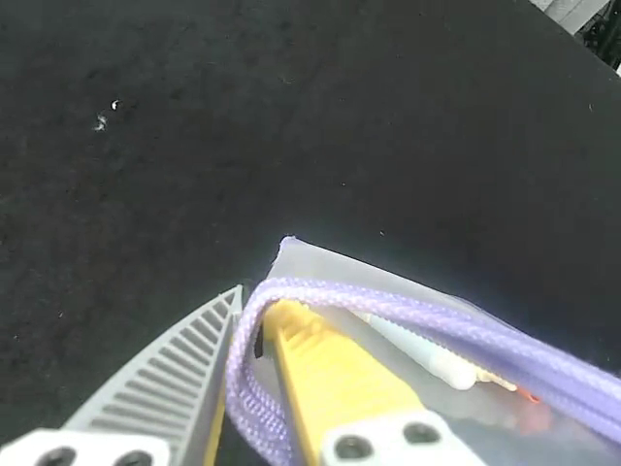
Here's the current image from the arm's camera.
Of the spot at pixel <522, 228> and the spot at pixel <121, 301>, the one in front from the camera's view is the spot at pixel <121, 301>.
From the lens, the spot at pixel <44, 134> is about 27.1 centimetres away.
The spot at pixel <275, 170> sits 29.9 centimetres from the camera.
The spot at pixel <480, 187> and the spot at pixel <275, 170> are 15.4 centimetres apart.
